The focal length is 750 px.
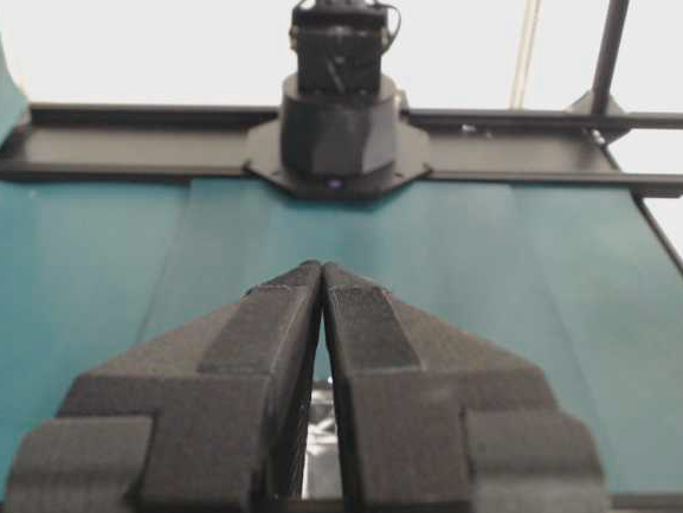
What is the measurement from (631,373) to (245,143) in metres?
0.479

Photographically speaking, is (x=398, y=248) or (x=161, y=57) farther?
(x=161, y=57)

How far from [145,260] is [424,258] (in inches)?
9.27

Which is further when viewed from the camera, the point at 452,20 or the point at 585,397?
the point at 452,20

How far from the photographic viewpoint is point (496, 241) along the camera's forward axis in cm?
66.3

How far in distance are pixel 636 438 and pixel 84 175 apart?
55.7 cm

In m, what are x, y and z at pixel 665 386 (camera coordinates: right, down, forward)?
(0.221, 0.089, 0.513)

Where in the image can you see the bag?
(317,430)

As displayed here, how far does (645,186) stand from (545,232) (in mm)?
166

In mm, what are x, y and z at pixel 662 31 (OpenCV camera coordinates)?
(397, -278, 923)

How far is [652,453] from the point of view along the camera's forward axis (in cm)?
46.2

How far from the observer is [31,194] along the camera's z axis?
0.729m

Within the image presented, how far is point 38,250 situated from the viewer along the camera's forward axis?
645 millimetres

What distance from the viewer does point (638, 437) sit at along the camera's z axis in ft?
1.554

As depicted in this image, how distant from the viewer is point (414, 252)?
643mm

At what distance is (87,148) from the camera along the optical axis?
2.671 ft

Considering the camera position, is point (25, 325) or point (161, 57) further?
point (161, 57)

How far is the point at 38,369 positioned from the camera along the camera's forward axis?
518 mm
